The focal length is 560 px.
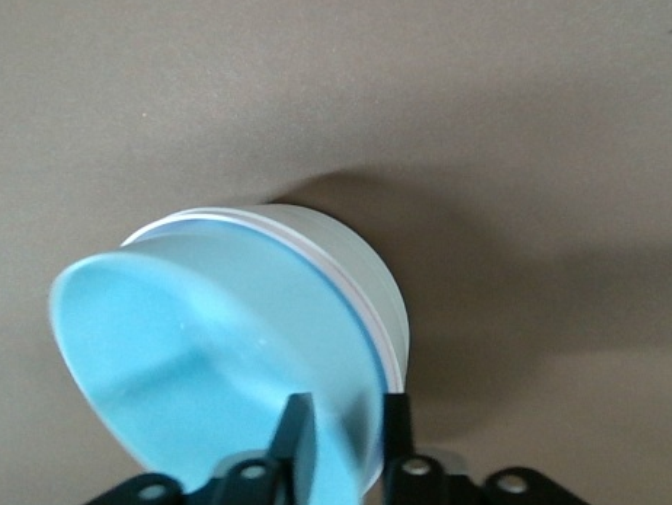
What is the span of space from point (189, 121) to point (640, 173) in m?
0.17

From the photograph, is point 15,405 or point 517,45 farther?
point 15,405

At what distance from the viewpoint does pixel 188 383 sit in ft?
0.72

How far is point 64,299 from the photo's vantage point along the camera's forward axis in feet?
0.60

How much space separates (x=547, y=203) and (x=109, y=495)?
0.15 meters

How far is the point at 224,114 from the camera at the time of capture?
22.3cm

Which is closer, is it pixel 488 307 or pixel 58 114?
pixel 488 307

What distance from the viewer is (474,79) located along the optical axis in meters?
0.18

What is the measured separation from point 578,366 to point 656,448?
0.04m

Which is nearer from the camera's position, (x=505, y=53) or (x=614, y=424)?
(x=505, y=53)

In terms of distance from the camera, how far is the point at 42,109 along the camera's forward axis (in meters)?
0.26

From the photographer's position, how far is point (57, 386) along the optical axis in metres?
0.32

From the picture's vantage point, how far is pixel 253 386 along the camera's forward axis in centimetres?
22.2

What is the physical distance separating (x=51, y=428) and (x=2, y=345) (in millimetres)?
54

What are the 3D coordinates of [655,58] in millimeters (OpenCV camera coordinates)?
(97, -59, 159)

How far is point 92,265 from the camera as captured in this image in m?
0.17

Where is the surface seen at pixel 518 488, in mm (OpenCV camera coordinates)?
(35, 45, 107)

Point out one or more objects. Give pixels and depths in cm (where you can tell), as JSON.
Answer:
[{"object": "white bowl", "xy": [354, 253]}, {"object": "blue bowl", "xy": [208, 351], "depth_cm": 22.3}]
